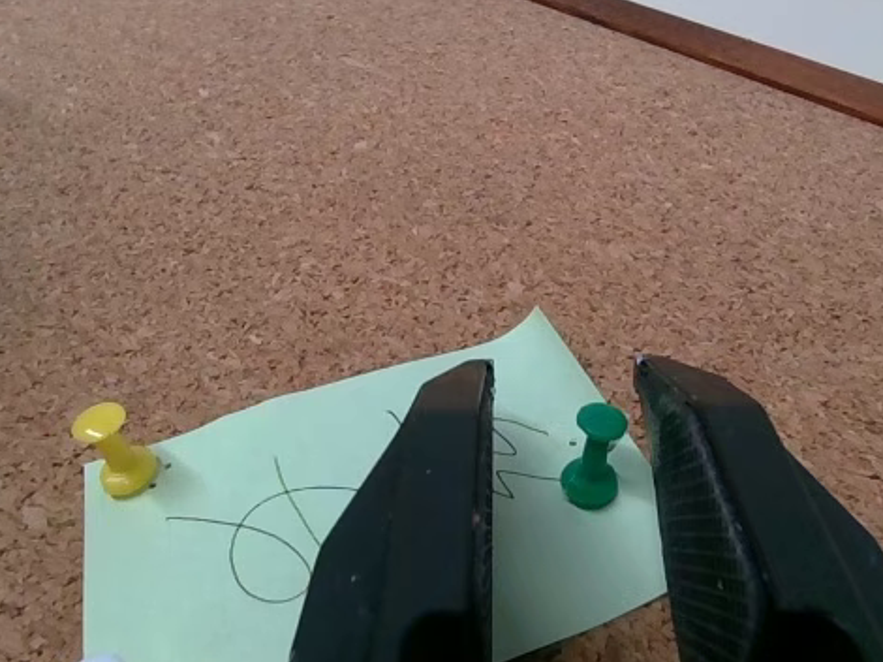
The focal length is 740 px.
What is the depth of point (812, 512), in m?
0.07
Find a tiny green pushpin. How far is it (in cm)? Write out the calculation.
Position in the image: (587, 480)
Edges: (585, 509), (601, 403)
Size in the image = √((601 - 585)² + (509 - 403)²) = 107 px
Physical size ≈ 1.5 cm
Depth = focal length × physical size / size in the image = 740 × 1.5 / 107 = 10.4 cm
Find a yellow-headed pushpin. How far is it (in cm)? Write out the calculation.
Position in the image: (132, 467)
Edges: (91, 406), (140, 491)
Size in the image = √((140 - 91)² + (491 - 406)²) = 98 px
Physical size ≈ 1.4 cm
Depth = focal length × physical size / size in the image = 740 × 1.4 / 98 = 10.6 cm
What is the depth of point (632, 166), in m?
0.16
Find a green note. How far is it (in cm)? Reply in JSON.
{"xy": [194, 597], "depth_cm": 9.1}
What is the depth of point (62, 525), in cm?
9.9
